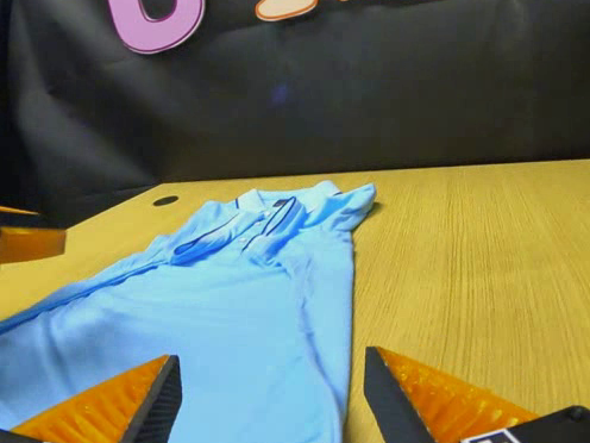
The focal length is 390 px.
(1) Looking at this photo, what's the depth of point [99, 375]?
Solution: Its depth is about 24.7 cm.
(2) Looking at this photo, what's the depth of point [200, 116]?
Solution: Its depth is about 73.7 cm.
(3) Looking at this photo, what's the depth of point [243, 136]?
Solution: Its depth is about 73.4 cm.
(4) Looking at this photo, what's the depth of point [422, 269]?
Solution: Its depth is about 33.5 cm.
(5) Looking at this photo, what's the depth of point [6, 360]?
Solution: Its depth is about 25.8 cm.
